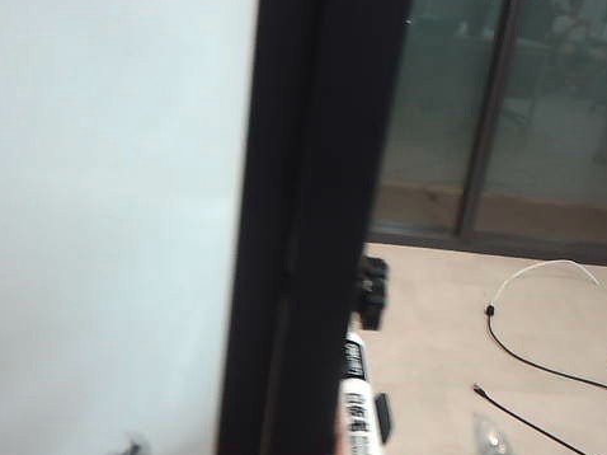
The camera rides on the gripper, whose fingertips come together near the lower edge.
To center the whiteboard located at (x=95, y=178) on the tool axis, the gripper moves 6.9 cm to the left and 0.9 cm up.
Centering the tool tip on the small black clip calls for a sideways translation of 0.8 cm to the right.
I need to move sideways to line up with the pen, and the move is 0.6 cm to the right.
